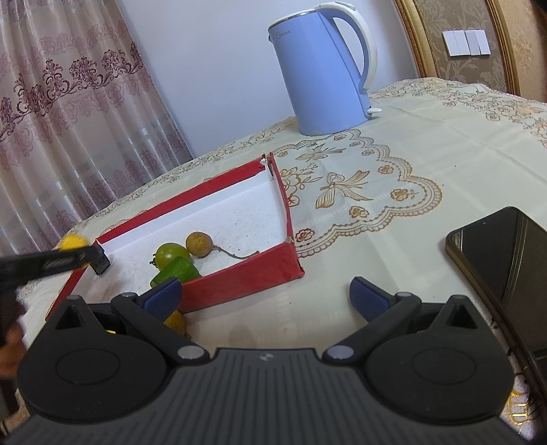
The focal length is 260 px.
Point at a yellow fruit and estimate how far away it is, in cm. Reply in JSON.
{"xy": [176, 322], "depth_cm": 16.4}
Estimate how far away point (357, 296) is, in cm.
12.0
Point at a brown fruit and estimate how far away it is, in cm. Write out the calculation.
Pixel: (198, 243)
Edges: (191, 233), (207, 254)
Apparent size = √((207 − 191)² + (254 − 233)²) = 26 px
Physical size ≈ 2.6 cm
Distance = focal length × physical size ÷ apparent size = 260 × 2.6 ÷ 26 = 26.0 cm
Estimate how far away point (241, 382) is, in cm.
4.7
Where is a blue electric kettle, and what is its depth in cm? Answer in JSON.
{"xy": [321, 68], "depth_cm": 36.9}
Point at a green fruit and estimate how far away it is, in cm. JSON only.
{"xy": [171, 253], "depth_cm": 22.7}
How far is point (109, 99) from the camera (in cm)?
101.7
